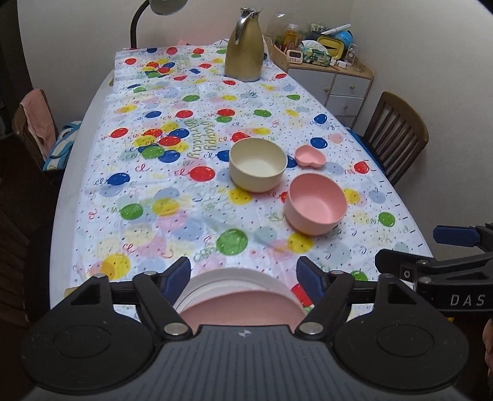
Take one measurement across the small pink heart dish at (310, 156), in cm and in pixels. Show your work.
True size ~ 7.5 cm
Edges: (294, 154), (326, 158)
Size in pixels = sqrt((326 - 294)**2 + (158 - 154)**2) = 32 px
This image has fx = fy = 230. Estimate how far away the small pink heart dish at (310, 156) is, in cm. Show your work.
Depth = focal length * true size / size in pixels = 230 * 7.5 / 32 = 53.9 cm
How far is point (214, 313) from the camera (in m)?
0.276
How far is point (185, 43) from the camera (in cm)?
91.0
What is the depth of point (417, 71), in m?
0.745
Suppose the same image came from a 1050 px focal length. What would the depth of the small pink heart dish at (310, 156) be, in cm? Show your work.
Depth = focal length * true size / size in pixels = 1050 * 7.5 / 32 = 246.1 cm
